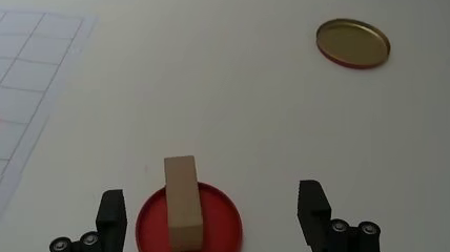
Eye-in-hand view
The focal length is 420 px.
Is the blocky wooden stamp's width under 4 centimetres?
Yep

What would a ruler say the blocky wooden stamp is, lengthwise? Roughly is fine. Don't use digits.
Five centimetres

